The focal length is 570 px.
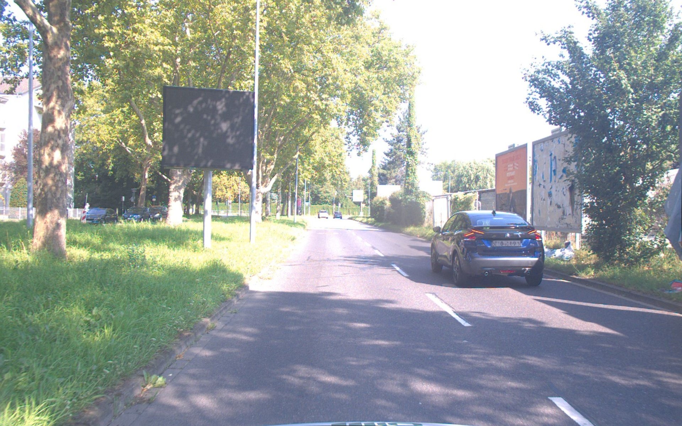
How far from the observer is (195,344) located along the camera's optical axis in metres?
6.37

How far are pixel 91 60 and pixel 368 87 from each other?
20033 mm

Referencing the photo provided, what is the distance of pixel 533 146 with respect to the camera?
18.8m

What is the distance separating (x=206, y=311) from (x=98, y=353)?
3.03m

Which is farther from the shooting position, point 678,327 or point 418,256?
point 418,256

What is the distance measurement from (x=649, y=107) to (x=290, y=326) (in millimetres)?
8346

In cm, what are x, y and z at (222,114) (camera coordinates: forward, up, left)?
(1598, 253, 346)

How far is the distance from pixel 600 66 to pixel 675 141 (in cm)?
242

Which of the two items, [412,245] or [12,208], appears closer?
[412,245]

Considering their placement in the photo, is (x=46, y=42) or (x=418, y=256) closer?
(x=46, y=42)

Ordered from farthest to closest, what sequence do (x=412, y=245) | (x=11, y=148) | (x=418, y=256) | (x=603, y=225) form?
(x=11, y=148) → (x=412, y=245) → (x=418, y=256) → (x=603, y=225)

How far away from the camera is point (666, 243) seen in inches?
456

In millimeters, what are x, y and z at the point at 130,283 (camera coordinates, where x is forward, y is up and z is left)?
(7741, -948, 2913)

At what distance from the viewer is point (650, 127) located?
10952 millimetres

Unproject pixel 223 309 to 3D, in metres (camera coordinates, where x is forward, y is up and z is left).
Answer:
(8.40, -1.39, 1.80)

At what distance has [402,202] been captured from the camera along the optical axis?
47310mm

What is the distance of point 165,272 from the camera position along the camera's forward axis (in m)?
9.23

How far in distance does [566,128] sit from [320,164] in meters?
47.3

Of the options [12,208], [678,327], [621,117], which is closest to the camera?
[678,327]

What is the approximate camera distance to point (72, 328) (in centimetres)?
539

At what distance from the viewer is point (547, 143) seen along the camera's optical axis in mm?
17760

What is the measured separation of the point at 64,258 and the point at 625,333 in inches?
350

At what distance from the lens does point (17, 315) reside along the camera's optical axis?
17.2ft
